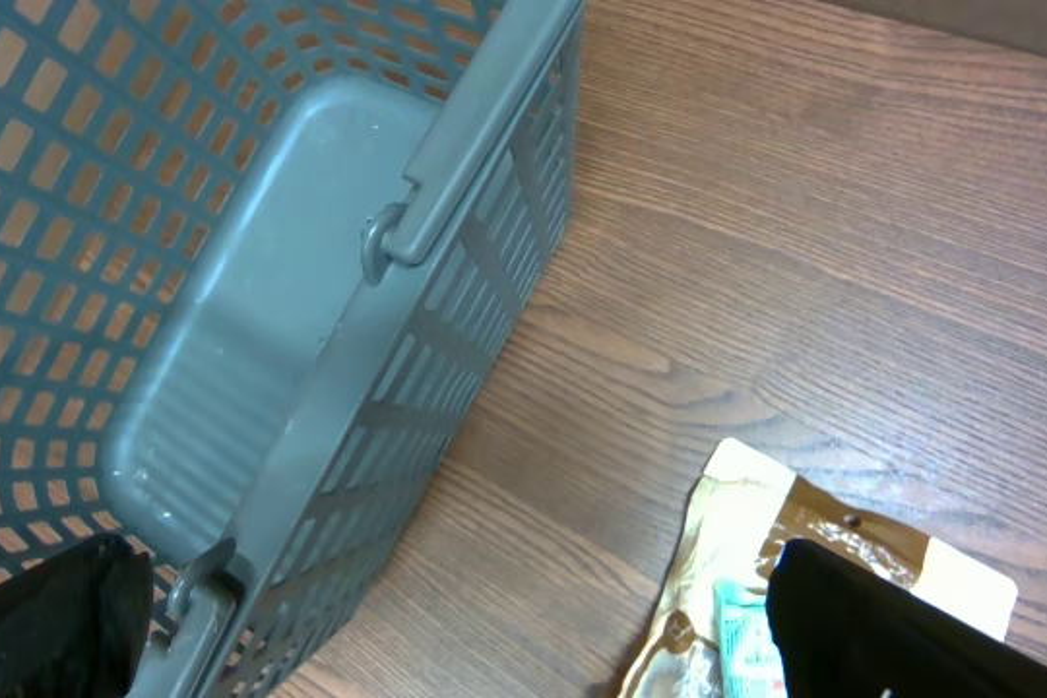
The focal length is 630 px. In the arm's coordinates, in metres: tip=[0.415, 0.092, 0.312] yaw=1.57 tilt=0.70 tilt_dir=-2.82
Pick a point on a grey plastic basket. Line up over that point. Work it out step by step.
Grey plastic basket: at (282, 152)
Spot straight below the gripper: (569, 502)
Error right in the image ≈ -0.200 m
Error up in the image ≈ 0.251 m
Image right, in the arm's axes = (cos(yaw), sin(yaw)) = (cos(1.57), sin(1.57)) = (0.001, 1.000)
Image up, in the arm's axes = (-sin(yaw), cos(yaw)) = (-1.000, 0.001)
Move = error right × image right + error up × image up = -0.200 × (0.001, 1.000) + 0.251 × (-1.000, 0.001) = (-0.251, -0.200) m
Goal = tip + move = (0.415, 0.092) + (-0.251, -0.200) = (0.164, -0.108) m
Distance to move = √((-0.251)² + (-0.200)²) = 0.321 m
Lined up to begin with (within 0.02 m)? 0.321 ≥ 0.02, so no
